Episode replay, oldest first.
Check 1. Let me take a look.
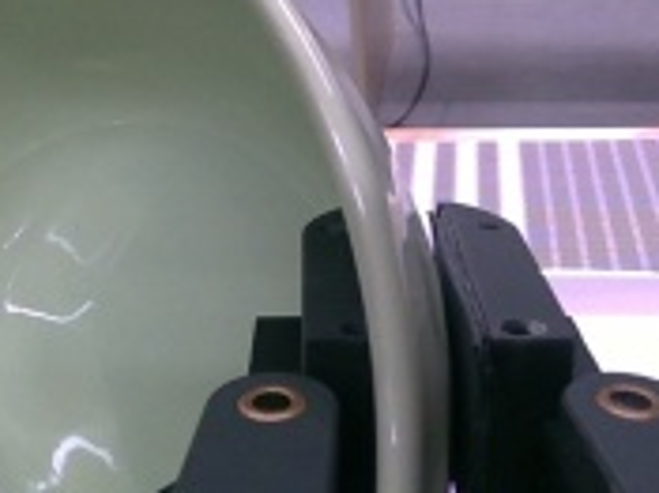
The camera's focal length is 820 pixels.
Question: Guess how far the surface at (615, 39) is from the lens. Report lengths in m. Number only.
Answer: 2.00

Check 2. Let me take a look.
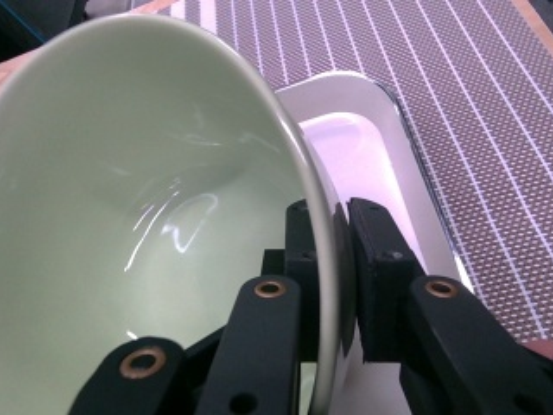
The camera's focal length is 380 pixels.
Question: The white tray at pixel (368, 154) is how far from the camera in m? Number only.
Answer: 0.16

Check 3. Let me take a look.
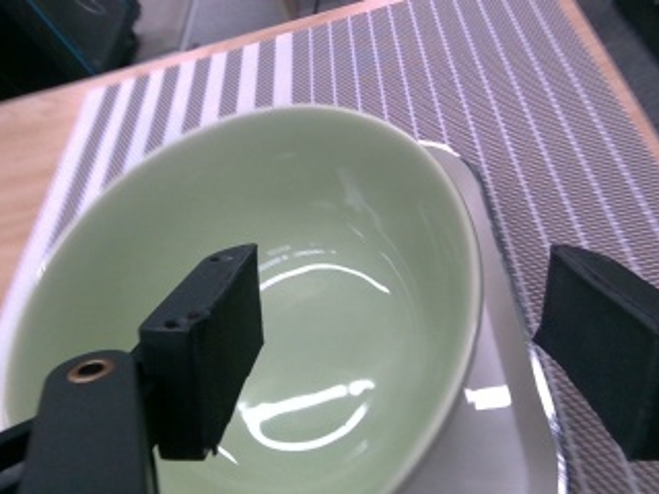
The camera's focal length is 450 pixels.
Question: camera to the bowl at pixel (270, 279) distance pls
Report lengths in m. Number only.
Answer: 0.19

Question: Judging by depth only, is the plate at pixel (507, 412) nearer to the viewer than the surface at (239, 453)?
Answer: yes

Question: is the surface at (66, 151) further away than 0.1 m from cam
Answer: yes

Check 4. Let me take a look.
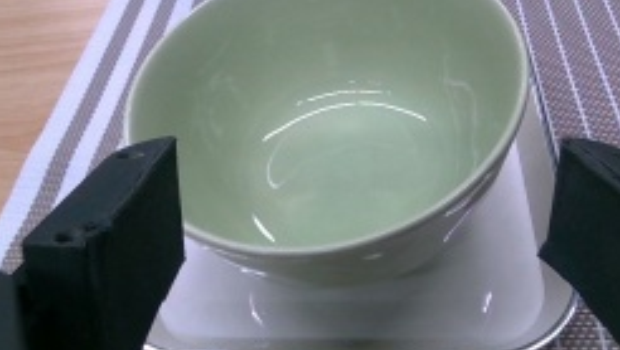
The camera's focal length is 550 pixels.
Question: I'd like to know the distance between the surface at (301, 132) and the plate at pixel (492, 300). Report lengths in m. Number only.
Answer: 0.10

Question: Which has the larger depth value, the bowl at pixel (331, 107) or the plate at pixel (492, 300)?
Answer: bowl

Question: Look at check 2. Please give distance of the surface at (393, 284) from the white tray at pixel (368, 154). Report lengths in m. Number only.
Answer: 0.10

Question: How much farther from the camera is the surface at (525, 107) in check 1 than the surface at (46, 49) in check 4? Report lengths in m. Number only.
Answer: 1.47

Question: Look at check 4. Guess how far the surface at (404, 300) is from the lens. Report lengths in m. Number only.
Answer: 0.19

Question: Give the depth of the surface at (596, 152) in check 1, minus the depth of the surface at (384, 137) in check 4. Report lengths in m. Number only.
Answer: 0.21

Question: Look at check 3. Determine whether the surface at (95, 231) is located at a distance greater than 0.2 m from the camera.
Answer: no

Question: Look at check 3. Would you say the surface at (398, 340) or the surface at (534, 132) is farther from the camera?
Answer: surface at (534, 132)

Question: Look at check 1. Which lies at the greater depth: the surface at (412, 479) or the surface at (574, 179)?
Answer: surface at (574, 179)

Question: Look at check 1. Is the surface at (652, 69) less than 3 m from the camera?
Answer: yes

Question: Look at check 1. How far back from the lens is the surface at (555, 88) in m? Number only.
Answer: 1.84

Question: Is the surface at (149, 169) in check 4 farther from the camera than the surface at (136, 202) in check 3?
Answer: no

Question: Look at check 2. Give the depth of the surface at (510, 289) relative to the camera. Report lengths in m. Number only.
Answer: 0.12

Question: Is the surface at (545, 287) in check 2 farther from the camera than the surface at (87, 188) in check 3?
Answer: no

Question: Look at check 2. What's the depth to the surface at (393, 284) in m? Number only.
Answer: 0.07

